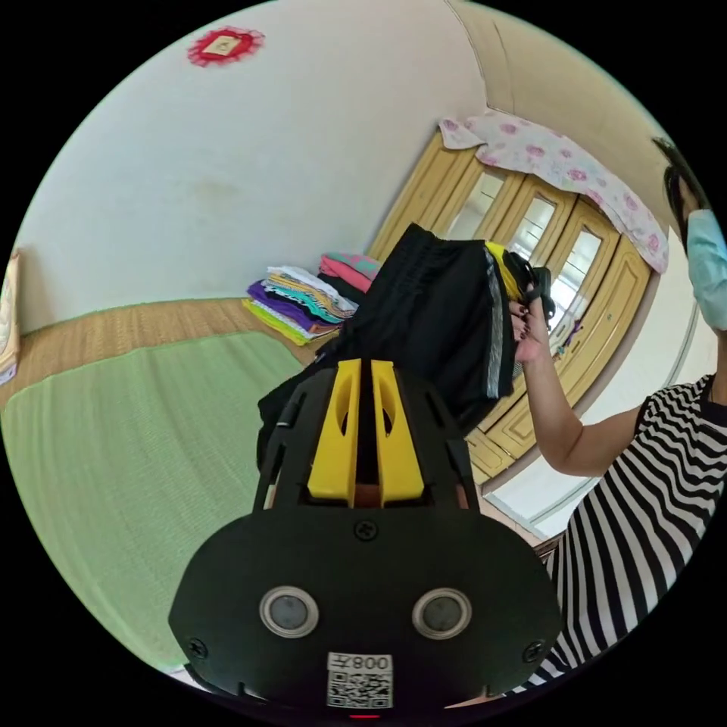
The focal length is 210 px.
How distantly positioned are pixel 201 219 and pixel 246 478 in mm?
987

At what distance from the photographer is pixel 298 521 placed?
4.8cm

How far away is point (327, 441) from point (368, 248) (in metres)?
1.841

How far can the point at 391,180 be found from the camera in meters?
1.200

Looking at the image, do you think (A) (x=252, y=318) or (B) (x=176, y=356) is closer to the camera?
(B) (x=176, y=356)

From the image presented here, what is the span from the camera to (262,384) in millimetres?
670

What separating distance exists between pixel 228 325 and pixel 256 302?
0.741ft

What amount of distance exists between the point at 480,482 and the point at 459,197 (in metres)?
2.363

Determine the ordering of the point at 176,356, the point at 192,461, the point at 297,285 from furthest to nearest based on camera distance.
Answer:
the point at 297,285 → the point at 176,356 → the point at 192,461

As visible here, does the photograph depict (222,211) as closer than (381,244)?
Yes

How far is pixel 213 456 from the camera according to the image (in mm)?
412

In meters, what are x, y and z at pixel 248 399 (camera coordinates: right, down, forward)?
(-0.365, 0.087, 0.595)

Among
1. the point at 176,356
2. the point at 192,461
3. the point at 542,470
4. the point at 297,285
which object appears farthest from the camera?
the point at 542,470

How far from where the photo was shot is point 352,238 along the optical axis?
1.397 m

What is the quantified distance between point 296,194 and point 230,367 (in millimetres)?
933

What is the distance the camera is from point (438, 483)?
6.3 cm

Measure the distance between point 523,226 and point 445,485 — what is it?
180.6 centimetres

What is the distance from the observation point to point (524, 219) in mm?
1027

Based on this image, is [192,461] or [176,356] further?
[176,356]

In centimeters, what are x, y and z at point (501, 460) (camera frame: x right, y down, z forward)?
(113.5, 74.9, 149.8)

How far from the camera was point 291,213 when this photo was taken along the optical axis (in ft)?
3.007

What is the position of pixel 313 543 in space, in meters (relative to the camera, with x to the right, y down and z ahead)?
(-0.014, 0.044, 0.043)

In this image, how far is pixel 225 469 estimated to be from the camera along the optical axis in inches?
16.02
